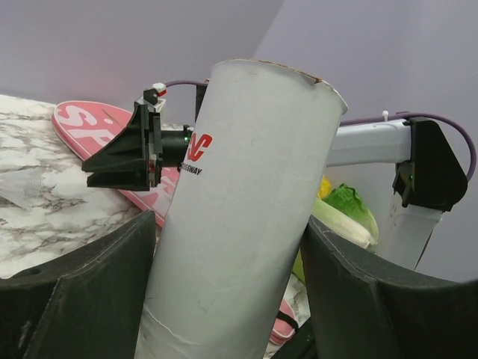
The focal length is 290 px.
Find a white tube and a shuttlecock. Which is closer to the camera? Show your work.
White tube: pixel (269, 117), depth: about 10.7 cm
Shuttlecock: pixel (20, 186), depth: about 45.1 cm
Comparison: 10.7 < 45.1
Answer: white tube
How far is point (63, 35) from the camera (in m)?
0.613
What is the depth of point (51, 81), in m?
0.660
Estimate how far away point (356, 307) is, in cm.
7.7
